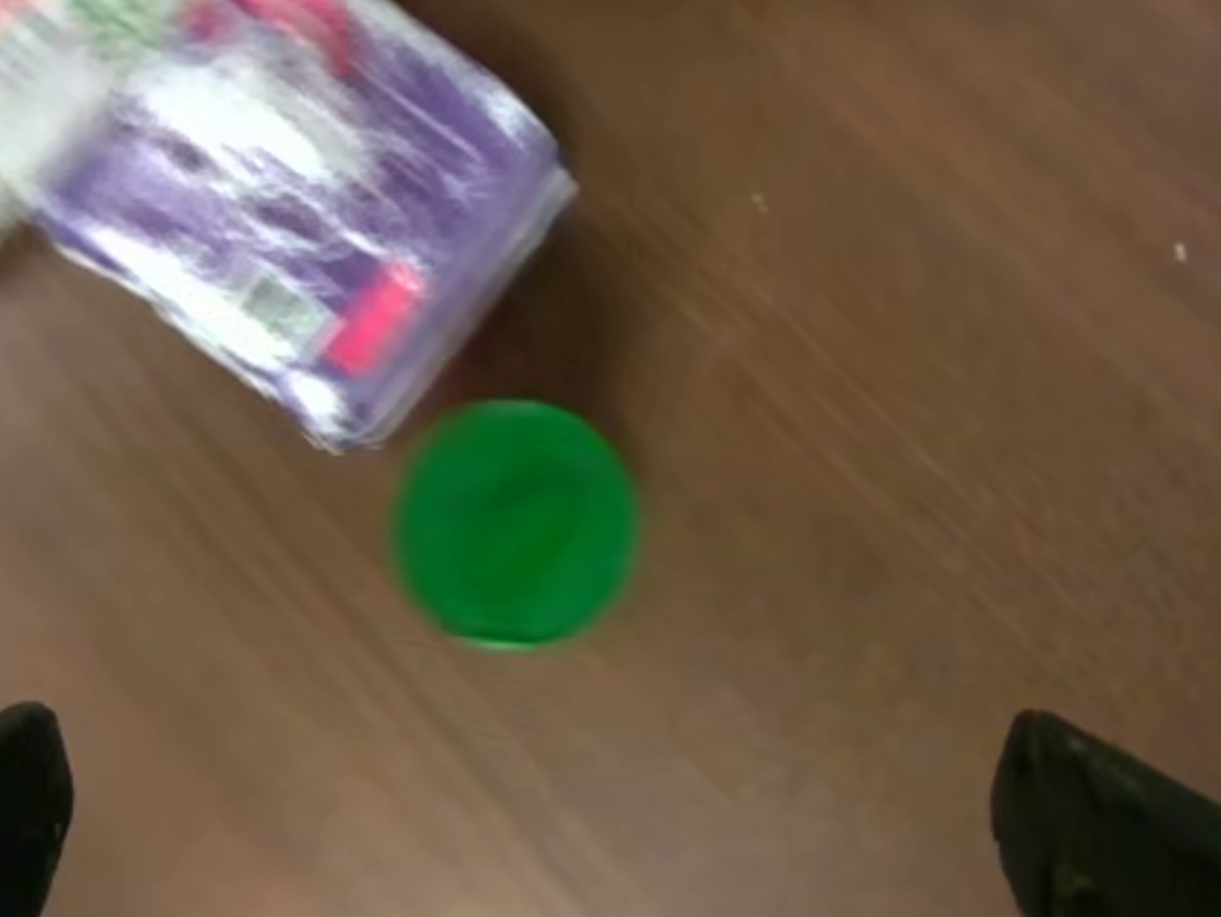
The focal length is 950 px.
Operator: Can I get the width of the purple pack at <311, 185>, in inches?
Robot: 5.1 in.
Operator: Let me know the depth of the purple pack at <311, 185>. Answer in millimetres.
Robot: 286 mm.
